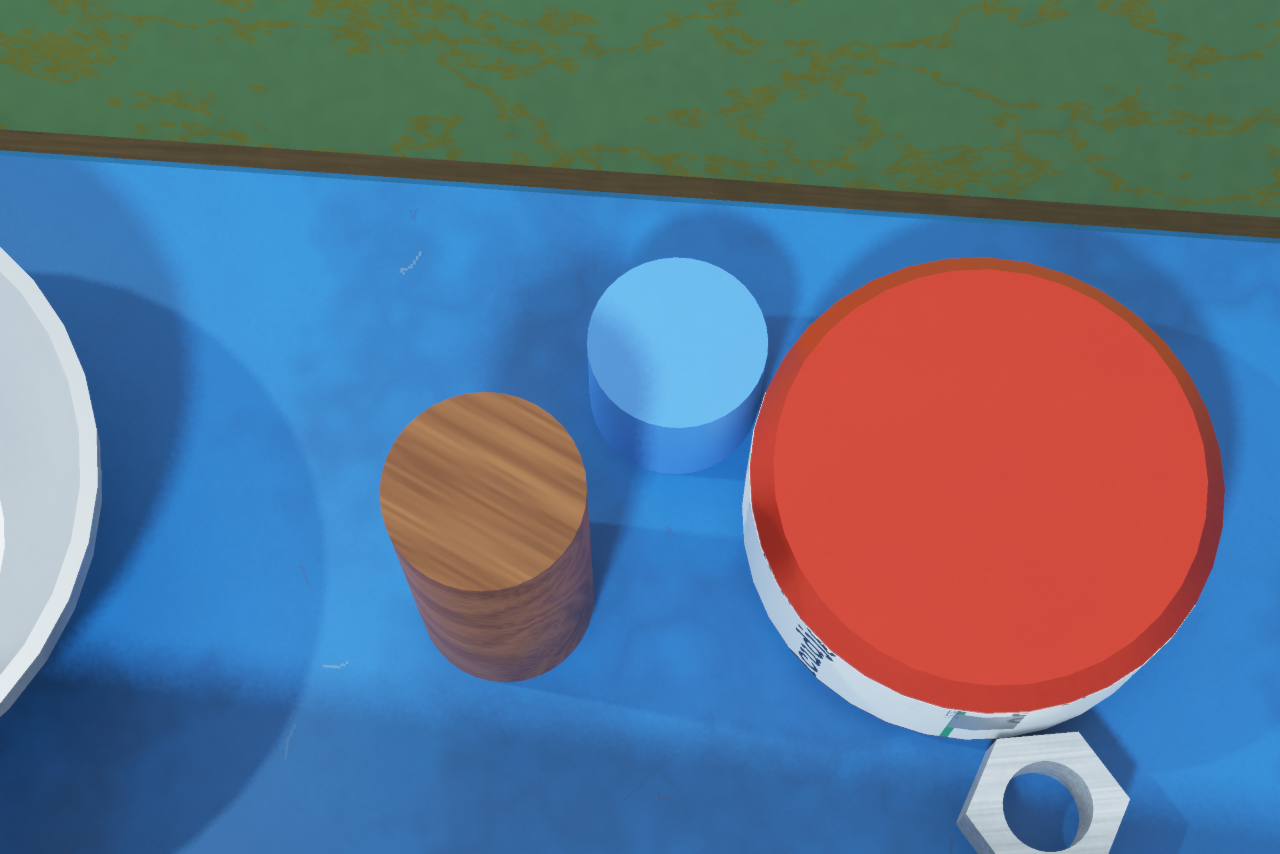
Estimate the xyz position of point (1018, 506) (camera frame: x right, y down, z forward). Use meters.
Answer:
(0.067, 0.014, 0.396)

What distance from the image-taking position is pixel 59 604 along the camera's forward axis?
0.378 metres

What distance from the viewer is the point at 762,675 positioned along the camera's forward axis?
1.386 feet

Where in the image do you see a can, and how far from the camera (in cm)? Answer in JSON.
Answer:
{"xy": [980, 497], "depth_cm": 39.7}

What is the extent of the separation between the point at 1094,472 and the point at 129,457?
0.601ft

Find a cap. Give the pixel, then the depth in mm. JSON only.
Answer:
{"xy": [676, 364], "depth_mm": 410}

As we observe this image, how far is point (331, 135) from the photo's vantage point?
126.4cm

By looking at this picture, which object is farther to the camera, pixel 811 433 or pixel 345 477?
pixel 345 477

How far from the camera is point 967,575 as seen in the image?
0.392 metres

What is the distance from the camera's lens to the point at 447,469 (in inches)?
14.12

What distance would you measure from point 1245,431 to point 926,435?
7.7 cm

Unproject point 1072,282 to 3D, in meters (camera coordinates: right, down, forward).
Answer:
(0.079, -0.026, 0.412)

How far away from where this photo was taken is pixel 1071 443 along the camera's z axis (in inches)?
15.74

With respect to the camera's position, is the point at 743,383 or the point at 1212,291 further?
the point at 1212,291

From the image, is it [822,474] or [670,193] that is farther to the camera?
[670,193]

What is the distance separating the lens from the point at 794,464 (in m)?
0.398

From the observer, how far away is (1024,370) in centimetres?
40.4

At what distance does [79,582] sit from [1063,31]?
795mm

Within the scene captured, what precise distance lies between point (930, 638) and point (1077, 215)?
0.922 meters
